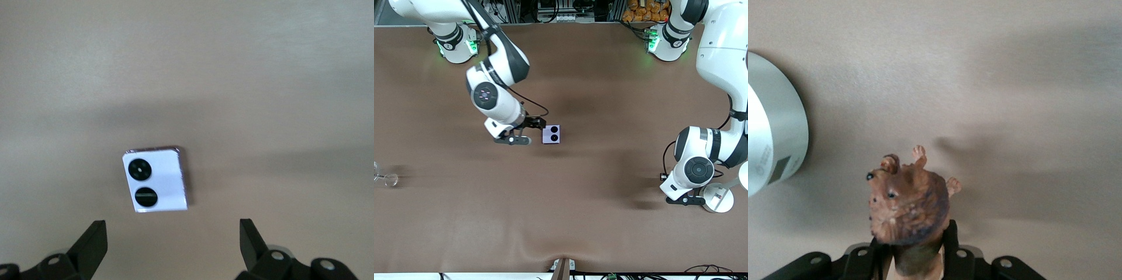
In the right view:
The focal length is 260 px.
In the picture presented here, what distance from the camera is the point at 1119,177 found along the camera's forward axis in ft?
0.55

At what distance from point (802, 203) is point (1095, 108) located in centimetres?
25.2

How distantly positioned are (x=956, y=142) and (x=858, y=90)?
0.08m

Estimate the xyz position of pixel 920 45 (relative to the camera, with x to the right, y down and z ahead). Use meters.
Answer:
(-0.010, -0.064, 0.176)

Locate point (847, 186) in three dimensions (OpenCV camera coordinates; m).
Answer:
(-0.076, 0.041, 0.220)

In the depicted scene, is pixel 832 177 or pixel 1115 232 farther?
pixel 832 177

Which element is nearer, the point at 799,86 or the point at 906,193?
the point at 906,193

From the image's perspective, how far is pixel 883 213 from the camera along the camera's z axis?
102 millimetres

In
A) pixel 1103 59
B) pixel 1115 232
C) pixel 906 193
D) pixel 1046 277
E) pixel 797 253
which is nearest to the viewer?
pixel 906 193

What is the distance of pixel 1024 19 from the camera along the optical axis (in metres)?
0.16

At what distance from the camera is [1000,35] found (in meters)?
0.16

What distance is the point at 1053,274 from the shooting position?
19.6 centimetres

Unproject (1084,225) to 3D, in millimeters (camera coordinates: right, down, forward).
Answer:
(107, 62, 181)

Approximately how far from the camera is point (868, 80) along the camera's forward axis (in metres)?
0.19

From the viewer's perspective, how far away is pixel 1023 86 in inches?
6.59

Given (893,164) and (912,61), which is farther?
(912,61)

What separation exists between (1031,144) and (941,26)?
100 mm

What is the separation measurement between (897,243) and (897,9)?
148 mm

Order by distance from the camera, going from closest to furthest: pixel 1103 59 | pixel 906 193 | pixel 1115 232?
1. pixel 906 193
2. pixel 1103 59
3. pixel 1115 232

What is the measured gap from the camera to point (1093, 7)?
14.8 cm

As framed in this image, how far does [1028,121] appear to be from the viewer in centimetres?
17.2

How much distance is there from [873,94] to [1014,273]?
149 mm

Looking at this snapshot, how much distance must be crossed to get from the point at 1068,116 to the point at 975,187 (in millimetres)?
81
